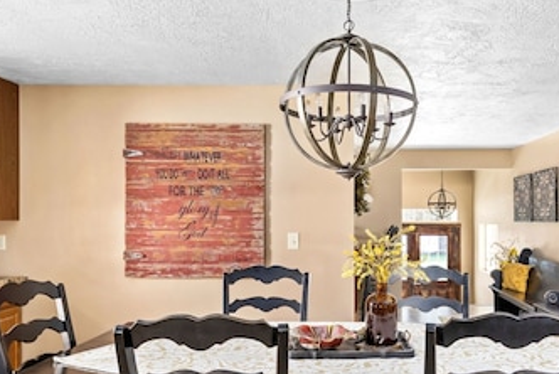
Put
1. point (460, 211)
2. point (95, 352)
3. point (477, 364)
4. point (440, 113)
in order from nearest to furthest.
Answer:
point (477, 364) < point (95, 352) < point (440, 113) < point (460, 211)

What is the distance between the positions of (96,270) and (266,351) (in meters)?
2.40

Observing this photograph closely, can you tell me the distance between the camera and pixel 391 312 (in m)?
2.20

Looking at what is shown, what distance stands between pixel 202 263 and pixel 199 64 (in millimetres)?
1383

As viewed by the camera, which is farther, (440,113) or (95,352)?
(440,113)

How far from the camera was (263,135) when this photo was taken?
410 cm

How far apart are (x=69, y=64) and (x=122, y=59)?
0.38m

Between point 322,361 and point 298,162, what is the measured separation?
7.17 feet

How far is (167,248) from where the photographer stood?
4.13 metres

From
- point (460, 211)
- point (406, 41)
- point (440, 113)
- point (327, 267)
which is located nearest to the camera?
point (406, 41)

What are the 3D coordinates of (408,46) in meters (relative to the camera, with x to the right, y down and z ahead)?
(0.72, -0.77, 3.07)

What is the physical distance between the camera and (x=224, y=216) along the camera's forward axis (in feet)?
13.4

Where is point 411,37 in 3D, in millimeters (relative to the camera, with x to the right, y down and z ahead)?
(700, -781, 2928)

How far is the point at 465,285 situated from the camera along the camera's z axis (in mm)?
2742

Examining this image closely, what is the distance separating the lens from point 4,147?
4194 millimetres

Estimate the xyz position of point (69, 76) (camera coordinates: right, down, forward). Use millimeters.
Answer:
(-1378, -731, 4031)

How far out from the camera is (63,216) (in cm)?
426

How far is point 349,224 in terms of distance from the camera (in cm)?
403

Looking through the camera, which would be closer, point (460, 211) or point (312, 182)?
point (312, 182)

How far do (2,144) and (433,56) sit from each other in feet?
9.75

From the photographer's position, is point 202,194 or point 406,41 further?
point 202,194

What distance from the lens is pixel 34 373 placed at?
6.81 feet

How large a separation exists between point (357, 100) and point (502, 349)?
2.58 m
